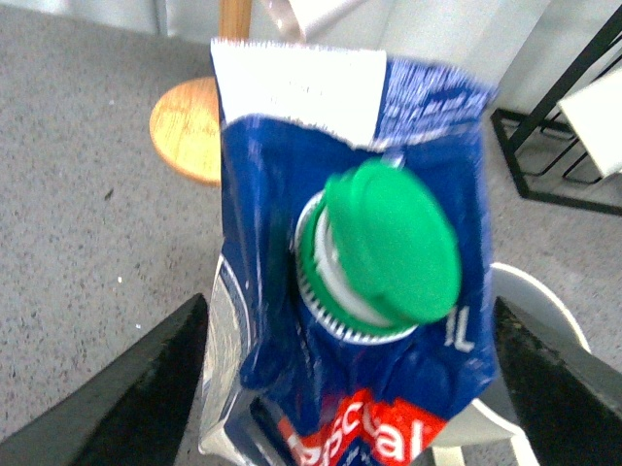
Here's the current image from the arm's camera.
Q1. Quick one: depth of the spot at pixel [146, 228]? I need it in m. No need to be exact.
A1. 0.28 metres

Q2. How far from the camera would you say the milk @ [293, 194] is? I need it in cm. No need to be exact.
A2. 7 centimetres

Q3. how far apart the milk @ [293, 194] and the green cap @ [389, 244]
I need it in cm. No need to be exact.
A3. 2 centimetres

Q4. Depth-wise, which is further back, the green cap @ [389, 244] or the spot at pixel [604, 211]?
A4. the spot at pixel [604, 211]

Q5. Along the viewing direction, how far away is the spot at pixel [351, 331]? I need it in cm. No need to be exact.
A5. 7 centimetres

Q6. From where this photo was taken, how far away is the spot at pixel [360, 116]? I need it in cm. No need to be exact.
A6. 8 centimetres

